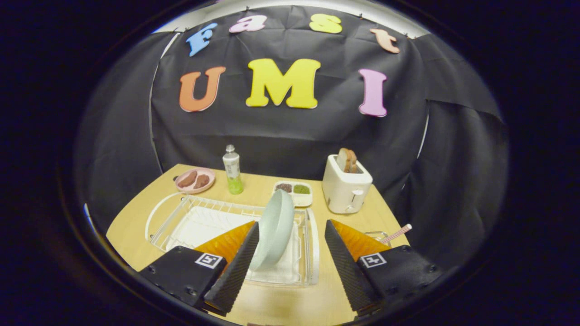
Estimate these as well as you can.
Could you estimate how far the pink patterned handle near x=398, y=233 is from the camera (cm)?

20.8cm

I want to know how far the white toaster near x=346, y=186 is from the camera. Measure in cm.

43.3cm

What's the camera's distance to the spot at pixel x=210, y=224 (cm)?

35.4cm

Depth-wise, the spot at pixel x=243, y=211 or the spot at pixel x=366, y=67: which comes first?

the spot at pixel x=243, y=211

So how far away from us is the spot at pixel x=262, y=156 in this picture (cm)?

74.9cm

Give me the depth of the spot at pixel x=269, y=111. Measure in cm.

64.9cm

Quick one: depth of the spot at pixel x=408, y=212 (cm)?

67.2cm

